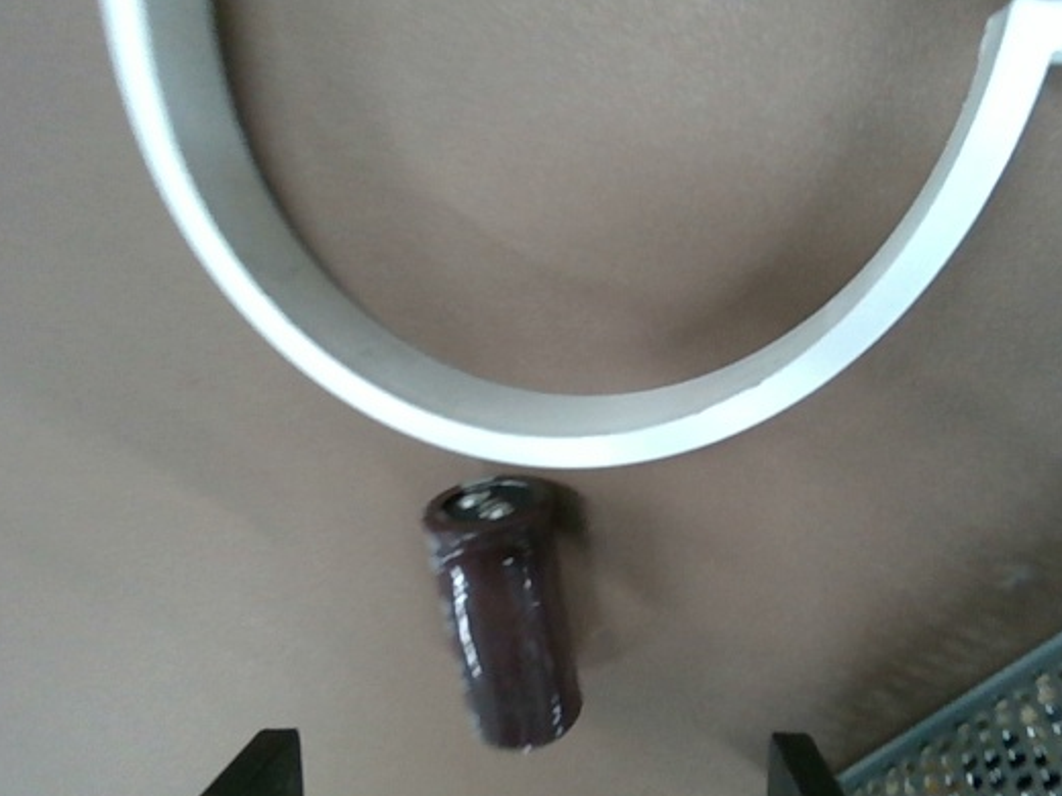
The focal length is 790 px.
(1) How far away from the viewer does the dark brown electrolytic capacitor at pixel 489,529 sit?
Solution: It's 17.6 centimetres away.
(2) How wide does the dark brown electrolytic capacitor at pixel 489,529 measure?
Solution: 2.8 centimetres, roughly.
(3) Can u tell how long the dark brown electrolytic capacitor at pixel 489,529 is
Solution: My estimate is 6.6 centimetres.
